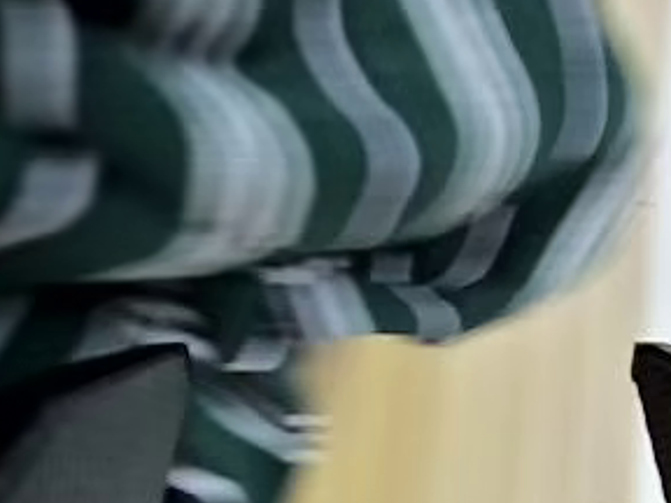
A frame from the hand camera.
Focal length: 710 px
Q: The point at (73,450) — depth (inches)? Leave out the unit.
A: 2.7
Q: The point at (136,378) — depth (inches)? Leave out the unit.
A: 3.2
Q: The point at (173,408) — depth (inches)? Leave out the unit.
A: 3.4
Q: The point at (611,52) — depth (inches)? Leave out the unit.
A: 6.1
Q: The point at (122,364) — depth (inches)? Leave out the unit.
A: 3.2
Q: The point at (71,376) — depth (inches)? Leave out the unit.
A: 2.9
